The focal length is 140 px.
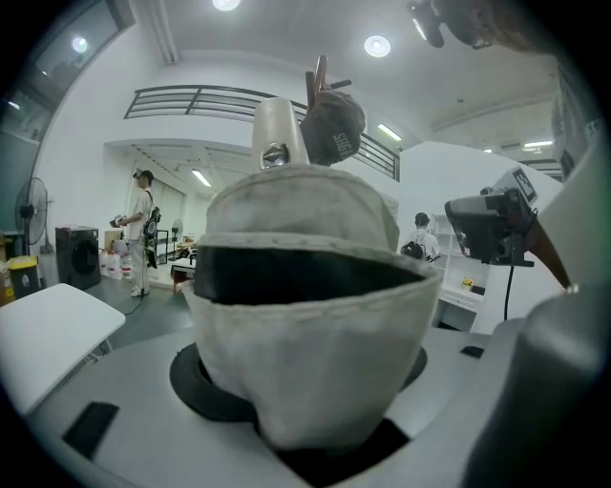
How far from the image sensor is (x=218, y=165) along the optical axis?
9.421 ft

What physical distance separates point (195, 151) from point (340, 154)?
3.245m

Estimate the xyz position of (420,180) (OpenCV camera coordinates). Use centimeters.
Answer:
(247.9, -135.5, 244.0)

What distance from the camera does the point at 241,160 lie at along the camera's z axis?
8.393ft

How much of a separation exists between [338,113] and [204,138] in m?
2.506

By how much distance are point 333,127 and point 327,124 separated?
0.012 m

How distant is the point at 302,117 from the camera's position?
222.6 centimetres

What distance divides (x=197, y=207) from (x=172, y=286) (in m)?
4.382

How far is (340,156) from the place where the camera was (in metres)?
0.260

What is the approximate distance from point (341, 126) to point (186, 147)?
3.153m

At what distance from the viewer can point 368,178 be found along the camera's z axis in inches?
104.51

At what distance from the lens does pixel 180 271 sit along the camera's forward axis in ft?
5.843

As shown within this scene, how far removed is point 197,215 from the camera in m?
4.942

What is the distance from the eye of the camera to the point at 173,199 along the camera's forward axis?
3.896 meters

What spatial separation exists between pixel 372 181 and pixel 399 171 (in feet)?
3.665

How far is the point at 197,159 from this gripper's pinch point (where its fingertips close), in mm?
3849

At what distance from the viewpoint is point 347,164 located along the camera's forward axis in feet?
8.107

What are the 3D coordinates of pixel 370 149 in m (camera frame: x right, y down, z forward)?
(1.569, -2.244, 2.866)

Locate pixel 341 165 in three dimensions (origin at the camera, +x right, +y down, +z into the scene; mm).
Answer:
(681, -1456, 2427)
